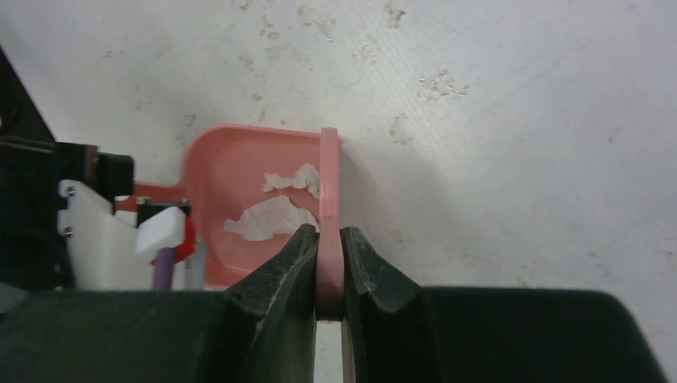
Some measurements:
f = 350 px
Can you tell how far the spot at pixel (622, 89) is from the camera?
Around 24.6 cm.
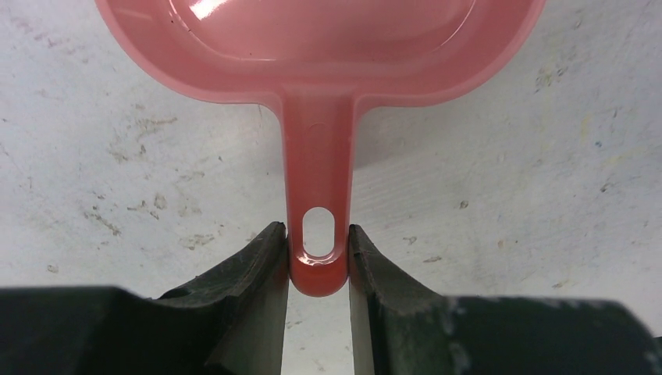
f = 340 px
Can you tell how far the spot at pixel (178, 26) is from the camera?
Around 12.3 cm.
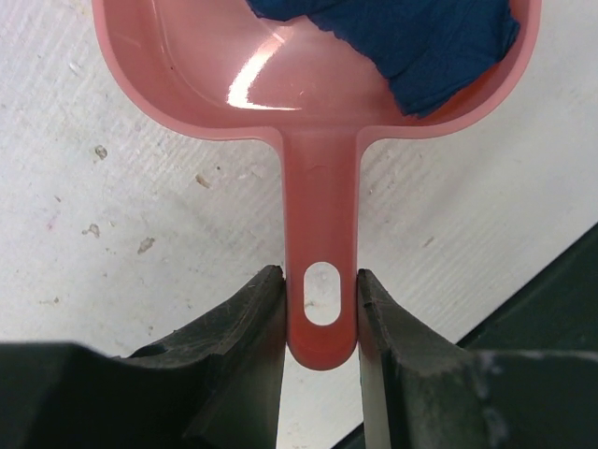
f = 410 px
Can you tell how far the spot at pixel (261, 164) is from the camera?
Around 17.7 cm.
